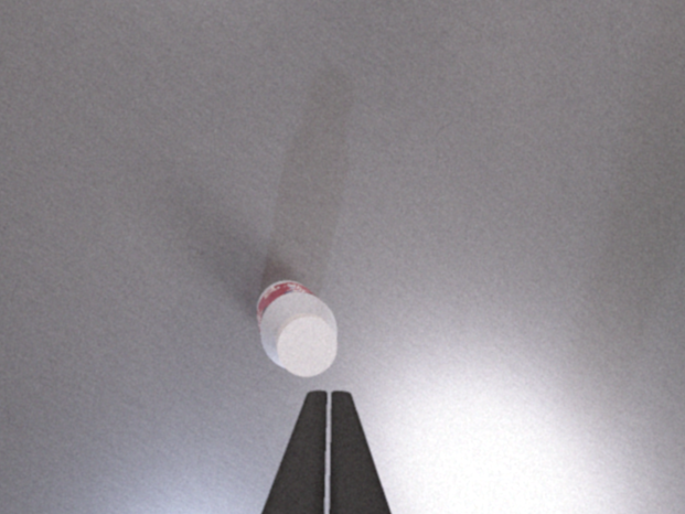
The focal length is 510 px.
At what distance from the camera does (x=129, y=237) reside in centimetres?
34.9

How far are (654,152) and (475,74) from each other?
6.73 inches

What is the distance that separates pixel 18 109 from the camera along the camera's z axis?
0.33 meters

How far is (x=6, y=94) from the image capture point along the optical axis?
1.083 ft

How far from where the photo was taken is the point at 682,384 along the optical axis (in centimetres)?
44.2

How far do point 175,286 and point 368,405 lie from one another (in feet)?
0.55

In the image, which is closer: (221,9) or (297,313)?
(297,313)

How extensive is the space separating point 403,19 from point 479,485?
0.37 metres

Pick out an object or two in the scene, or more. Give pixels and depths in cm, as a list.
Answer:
- bottle (298, 328): 25.1 cm

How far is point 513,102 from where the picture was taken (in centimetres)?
39.9

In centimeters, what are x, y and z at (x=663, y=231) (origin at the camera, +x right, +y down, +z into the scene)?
(27.3, -2.2, 43.1)

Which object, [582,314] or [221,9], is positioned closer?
[221,9]

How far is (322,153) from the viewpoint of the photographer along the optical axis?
37.2 cm

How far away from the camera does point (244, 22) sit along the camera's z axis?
1.171 feet

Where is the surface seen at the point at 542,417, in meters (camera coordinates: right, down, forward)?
(0.164, 0.132, 0.417)

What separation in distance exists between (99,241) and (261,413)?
166 millimetres

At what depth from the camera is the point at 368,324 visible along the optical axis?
15.14 inches
